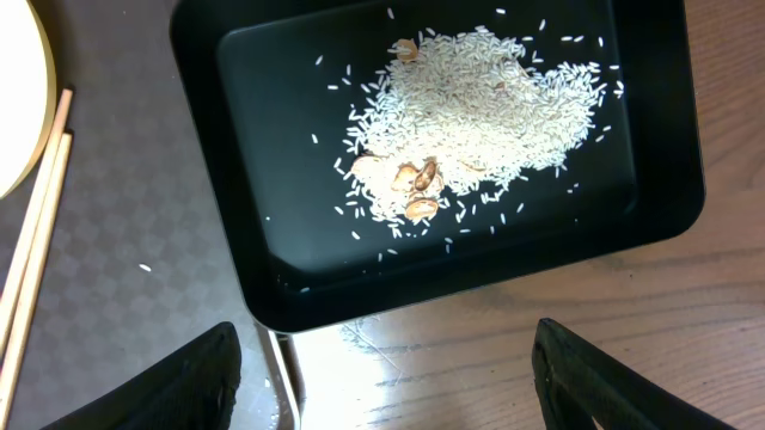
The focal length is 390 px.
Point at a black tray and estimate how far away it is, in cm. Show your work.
Pixel: (248, 43)
Edges: (208, 169), (694, 115)
Size in the image = √((694 - 208)² + (169 - 115)²) = 489 px
Real size ≈ 28.0 cm
Distance = focal length · real size / size in the image = 390 · 28.0 / 489 = 22.3 cm
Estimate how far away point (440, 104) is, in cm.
24.2
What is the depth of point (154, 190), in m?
0.236
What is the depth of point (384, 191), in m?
0.247
